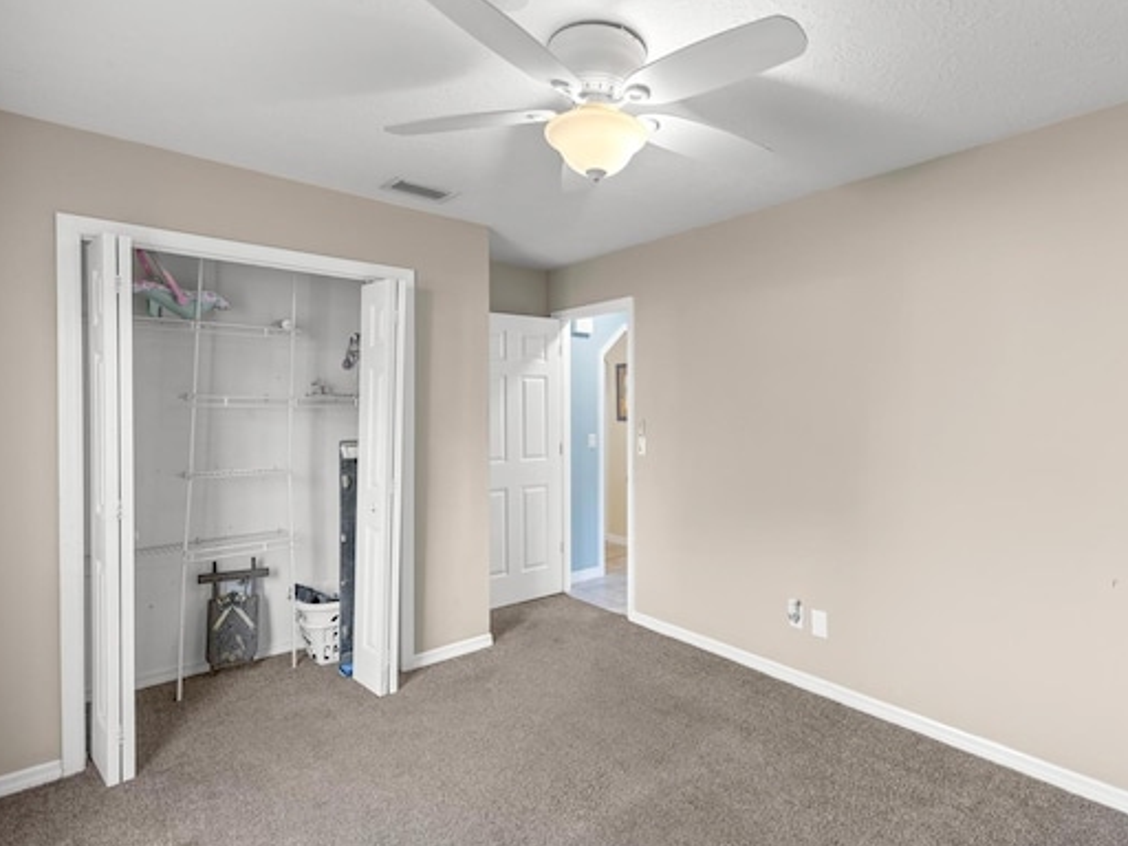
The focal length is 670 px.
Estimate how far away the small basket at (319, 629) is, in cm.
359.4
